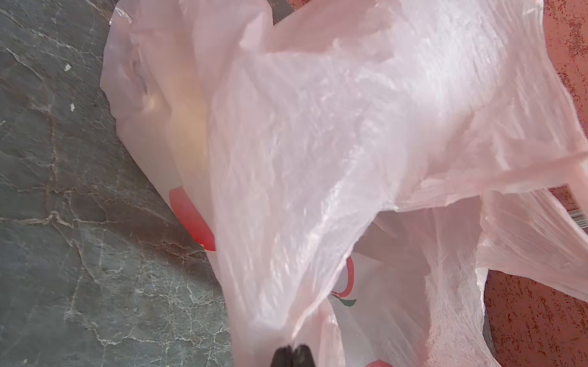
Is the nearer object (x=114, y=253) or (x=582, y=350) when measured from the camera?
(x=114, y=253)

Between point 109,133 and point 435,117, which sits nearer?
point 435,117

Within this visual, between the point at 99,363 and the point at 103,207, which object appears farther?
the point at 103,207

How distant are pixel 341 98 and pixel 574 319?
35.52 inches

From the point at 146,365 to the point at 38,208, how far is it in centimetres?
11.0

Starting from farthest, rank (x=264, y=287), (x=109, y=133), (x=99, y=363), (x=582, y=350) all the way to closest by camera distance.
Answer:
(x=582, y=350), (x=109, y=133), (x=99, y=363), (x=264, y=287)

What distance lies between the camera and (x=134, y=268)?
0.714ft

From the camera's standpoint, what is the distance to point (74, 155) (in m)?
0.212

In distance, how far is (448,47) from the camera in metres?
0.123

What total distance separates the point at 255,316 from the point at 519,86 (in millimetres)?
129

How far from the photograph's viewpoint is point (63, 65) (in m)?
0.225

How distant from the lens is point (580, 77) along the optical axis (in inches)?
21.99

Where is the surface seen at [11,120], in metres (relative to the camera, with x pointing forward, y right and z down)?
(0.193, -0.168, -0.035)

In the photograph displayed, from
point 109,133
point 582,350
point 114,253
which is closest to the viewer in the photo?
point 114,253

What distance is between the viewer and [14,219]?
0.588 ft

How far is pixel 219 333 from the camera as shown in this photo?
249 millimetres

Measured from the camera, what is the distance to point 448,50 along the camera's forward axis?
0.403 feet

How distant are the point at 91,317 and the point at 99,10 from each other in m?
0.219

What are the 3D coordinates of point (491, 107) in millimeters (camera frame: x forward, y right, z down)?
(129, 78, -28)

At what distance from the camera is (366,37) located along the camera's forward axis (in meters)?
0.108

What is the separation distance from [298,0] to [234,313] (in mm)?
562

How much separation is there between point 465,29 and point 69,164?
23.1cm

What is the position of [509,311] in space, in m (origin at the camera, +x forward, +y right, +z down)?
(0.804, 0.525, 0.291)
